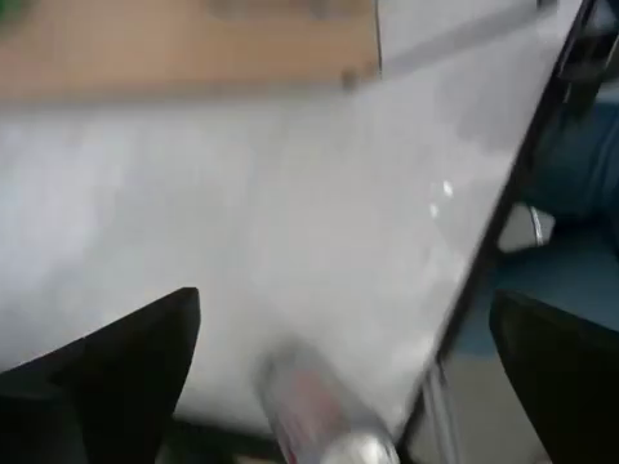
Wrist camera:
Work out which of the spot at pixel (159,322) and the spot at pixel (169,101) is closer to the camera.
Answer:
The spot at pixel (159,322) is closer to the camera.
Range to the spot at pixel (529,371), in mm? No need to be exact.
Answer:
It's roughly 90 mm from the lens.
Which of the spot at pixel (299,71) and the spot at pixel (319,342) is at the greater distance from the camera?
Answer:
The spot at pixel (319,342) lies farther out.
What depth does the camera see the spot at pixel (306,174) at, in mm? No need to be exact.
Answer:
334 mm or so.
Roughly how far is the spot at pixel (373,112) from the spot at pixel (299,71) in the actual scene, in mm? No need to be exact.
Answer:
Best guess: 98 mm.
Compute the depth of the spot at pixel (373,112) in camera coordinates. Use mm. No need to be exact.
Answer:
Approximately 351 mm.
